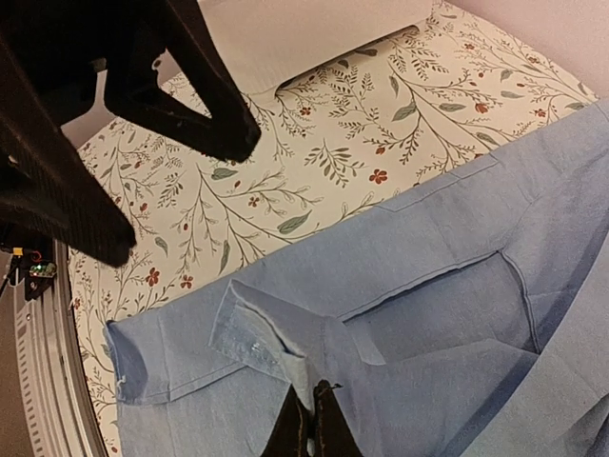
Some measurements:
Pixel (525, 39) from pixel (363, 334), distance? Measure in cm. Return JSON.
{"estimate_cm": 46.4}

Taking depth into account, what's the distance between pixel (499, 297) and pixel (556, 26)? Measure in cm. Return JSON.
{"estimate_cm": 37.6}

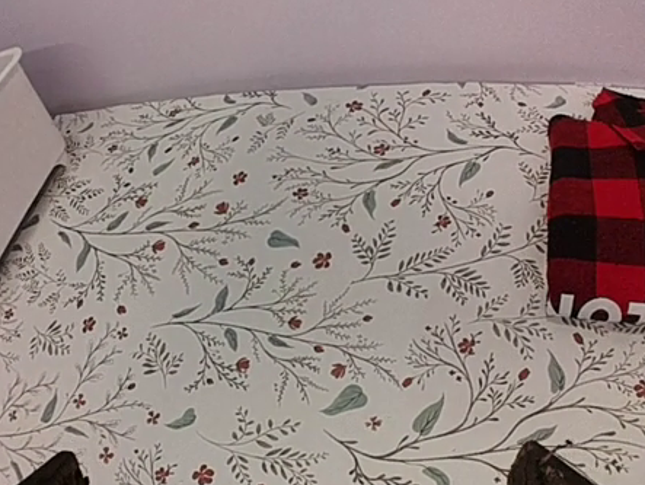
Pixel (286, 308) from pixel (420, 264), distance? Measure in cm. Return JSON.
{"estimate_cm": 11.4}

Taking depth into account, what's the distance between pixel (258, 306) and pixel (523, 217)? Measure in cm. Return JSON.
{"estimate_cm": 23.5}

